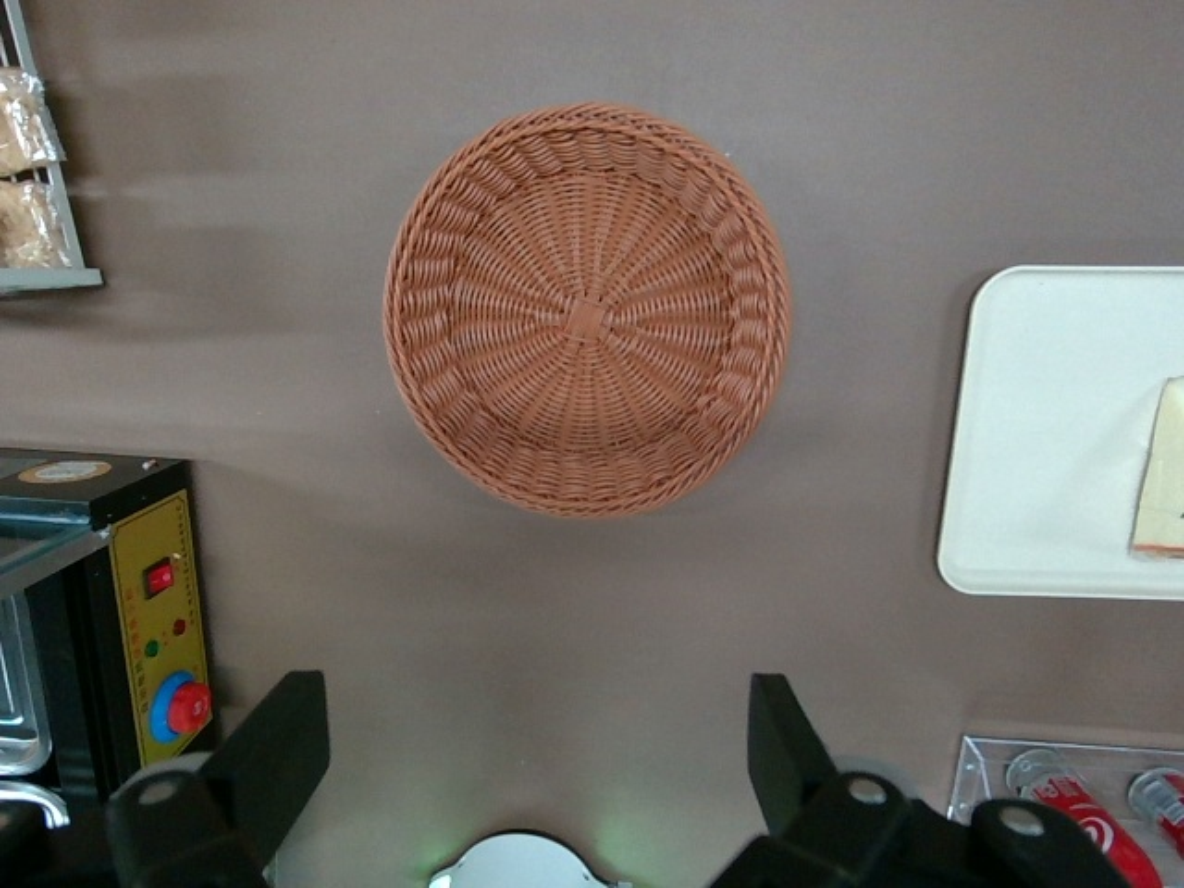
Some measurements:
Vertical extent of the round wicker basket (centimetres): 6.1
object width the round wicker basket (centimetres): 28.9
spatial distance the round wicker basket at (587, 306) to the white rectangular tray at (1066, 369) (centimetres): 37.4
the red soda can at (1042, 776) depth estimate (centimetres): 62.9
